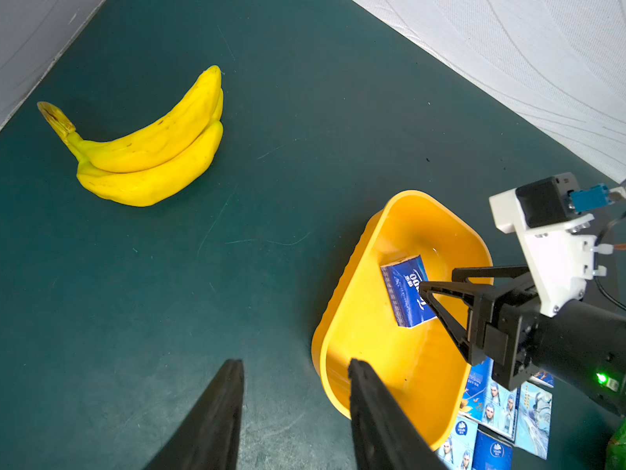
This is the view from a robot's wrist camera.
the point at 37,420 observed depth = 22.4 centimetres
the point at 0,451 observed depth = 21.3 centimetres
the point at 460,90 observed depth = 46.7 centimetres
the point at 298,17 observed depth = 38.9 centimetres
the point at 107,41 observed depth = 29.8 centimetres
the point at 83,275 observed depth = 25.2 centimetres
